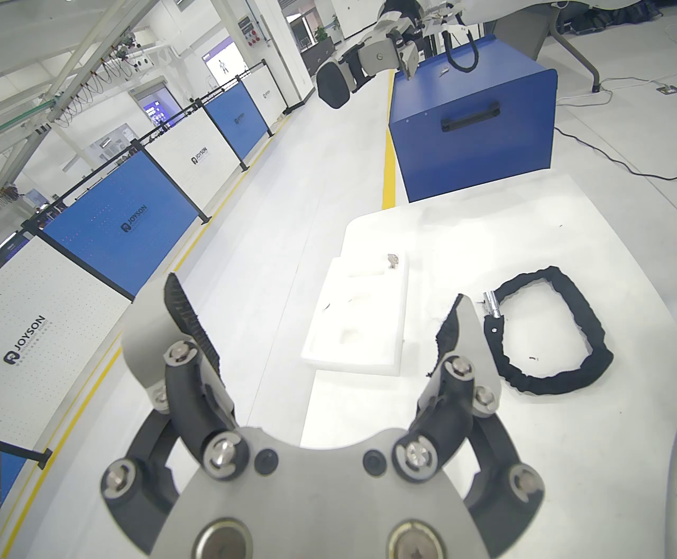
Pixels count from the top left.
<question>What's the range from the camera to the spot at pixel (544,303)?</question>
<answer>Around 0.426 m</answer>
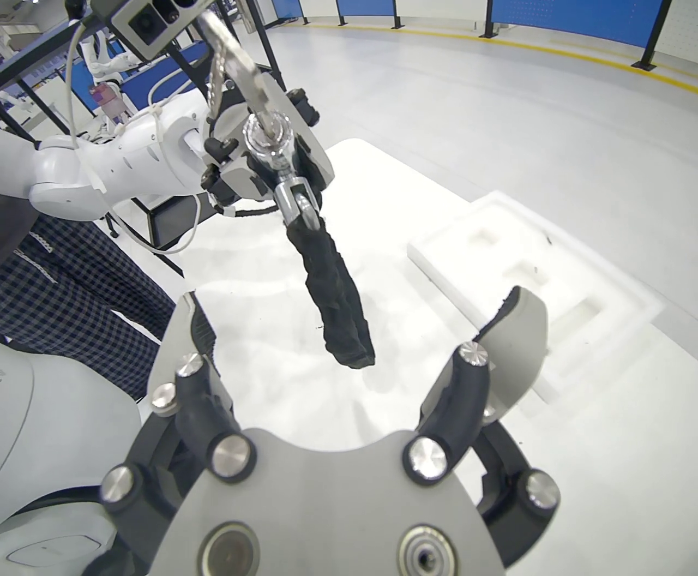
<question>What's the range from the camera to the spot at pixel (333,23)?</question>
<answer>Around 3.857 m</answer>
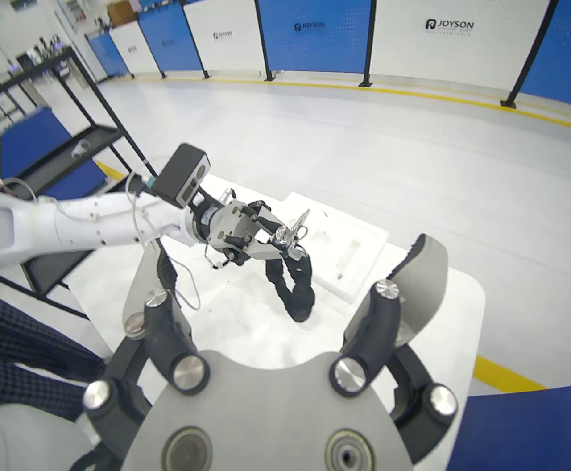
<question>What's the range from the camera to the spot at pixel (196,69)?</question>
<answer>Around 3.561 m</answer>
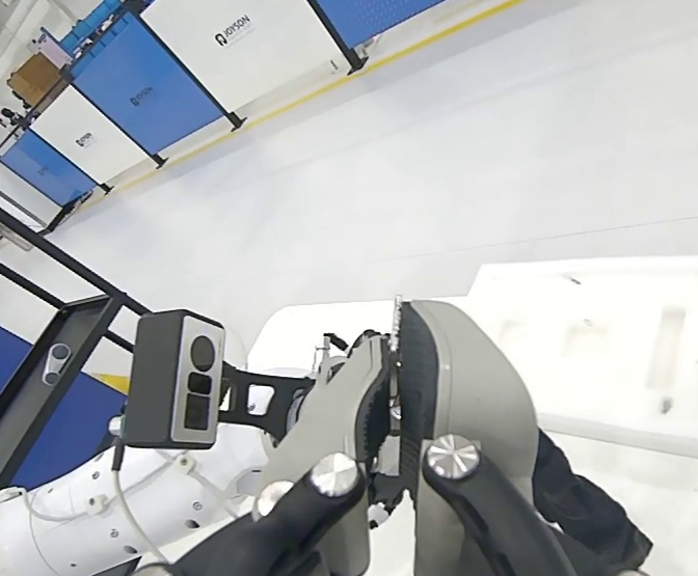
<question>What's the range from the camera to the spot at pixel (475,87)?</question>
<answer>Around 2.387 m</answer>
